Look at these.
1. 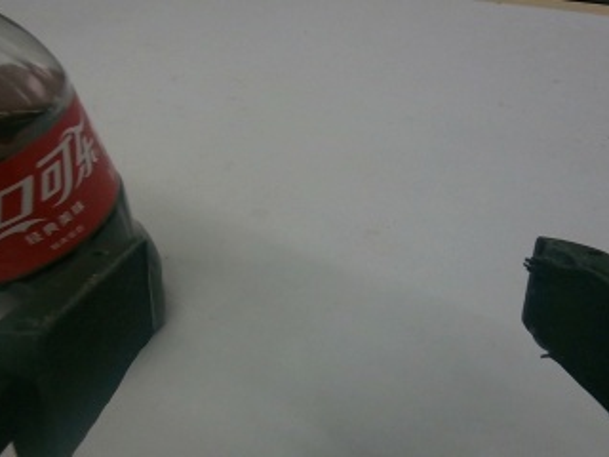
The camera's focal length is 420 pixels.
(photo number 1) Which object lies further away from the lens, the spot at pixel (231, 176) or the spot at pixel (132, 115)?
The spot at pixel (132, 115)
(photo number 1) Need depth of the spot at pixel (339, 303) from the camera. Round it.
7 inches
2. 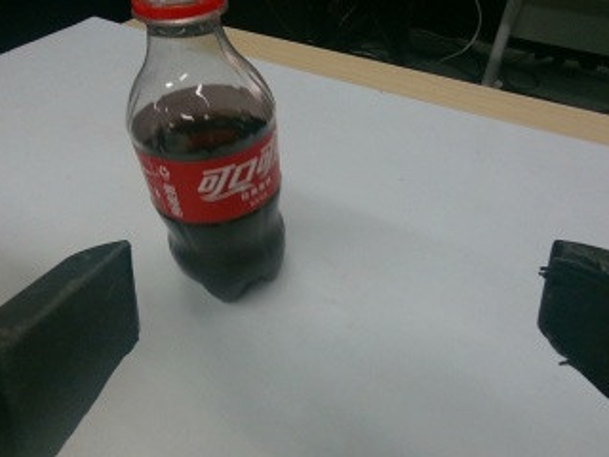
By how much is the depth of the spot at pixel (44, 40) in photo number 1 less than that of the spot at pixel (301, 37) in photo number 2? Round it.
46 inches
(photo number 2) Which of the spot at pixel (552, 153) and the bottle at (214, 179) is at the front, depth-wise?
The bottle at (214, 179)
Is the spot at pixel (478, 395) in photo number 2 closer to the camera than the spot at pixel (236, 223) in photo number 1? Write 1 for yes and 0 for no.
1
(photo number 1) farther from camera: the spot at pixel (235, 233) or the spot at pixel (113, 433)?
The spot at pixel (235, 233)
